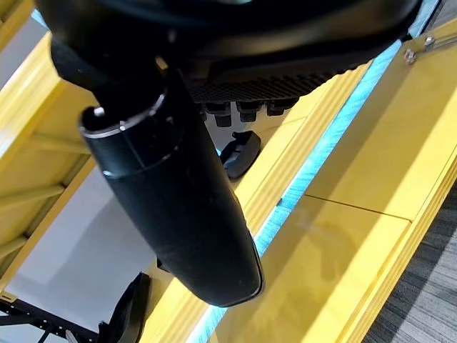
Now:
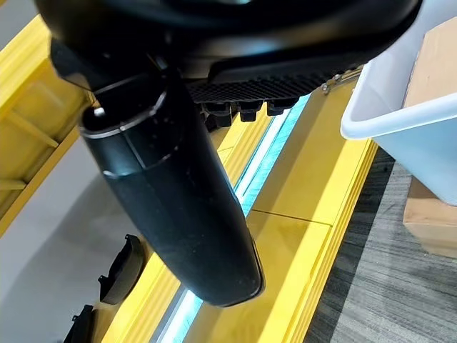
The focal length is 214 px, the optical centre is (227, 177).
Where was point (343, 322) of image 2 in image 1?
[406, 330]
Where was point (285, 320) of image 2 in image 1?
[344, 319]
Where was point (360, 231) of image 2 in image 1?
[441, 231]
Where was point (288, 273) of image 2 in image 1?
[350, 269]
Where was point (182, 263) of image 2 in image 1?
on the gripper
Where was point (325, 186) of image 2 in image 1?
[406, 173]
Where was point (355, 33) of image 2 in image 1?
on the gripper
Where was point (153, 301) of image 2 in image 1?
hidden
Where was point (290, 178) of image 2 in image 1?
[355, 162]
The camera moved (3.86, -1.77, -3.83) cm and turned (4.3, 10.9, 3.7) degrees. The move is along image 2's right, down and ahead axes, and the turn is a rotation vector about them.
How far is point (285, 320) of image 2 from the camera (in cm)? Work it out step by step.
Match in image 1: (344, 319)
Lens distortion: small
Corrected for the turn = (344, 319) rotated by (-4.3, -10.9, -3.7) degrees = (309, 323)
Parallax in x = 309 − 285 = 24 px
Pixels from centre = 309 − 227 = 82 px
Depth = (focal length × move right − pixels from centre × move ahead) / parallax = (214 × 3.86 − 82 × (-3.83)) / 24 = (826.04 − (-314.06)) / 24 = 1140.1 / 24 = 47.5 cm
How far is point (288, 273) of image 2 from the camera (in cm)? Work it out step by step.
Match in image 1: (350, 269)
Lens distortion: small
Corrected for the turn = (350, 269) rotated by (-4.3, -10.9, -3.7) degrees = (309, 273)
Parallax in x = 309 − 288 = 21 px
Pixels from centre = 309 − 227 = 82 px
Depth = (focal length × move right − pixels from centre × move ahead) / parallax = (214 × 3.86 − 82 × (-3.83)) / 21 = (826.04 − (-314.06)) / 21 = 1140.1 / 21 = 54.3 cm
